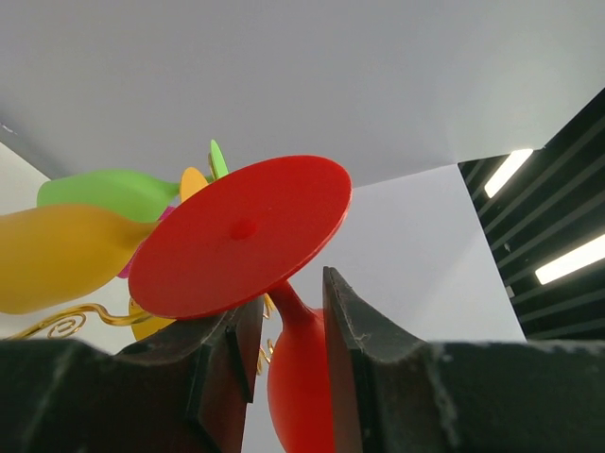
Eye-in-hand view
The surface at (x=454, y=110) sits 80.8 cm from the camera.
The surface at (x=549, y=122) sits 94.1 cm from the camera.
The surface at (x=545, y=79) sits 77.3 cm from the camera.
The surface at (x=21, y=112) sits 57.4 cm from the camera.
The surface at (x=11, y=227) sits 26.4 cm from the camera.
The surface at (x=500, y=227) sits 276.3 cm from the camera.
